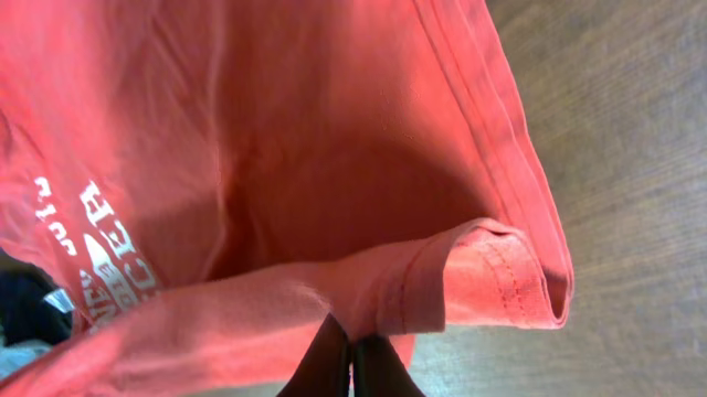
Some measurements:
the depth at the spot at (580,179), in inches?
5.1 in
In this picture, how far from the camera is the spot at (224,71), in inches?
7.7 in
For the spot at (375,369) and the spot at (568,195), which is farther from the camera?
the spot at (568,195)
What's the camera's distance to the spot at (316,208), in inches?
7.8 in
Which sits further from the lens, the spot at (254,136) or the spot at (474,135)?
the spot at (254,136)
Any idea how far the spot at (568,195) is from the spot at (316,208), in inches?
4.7 in
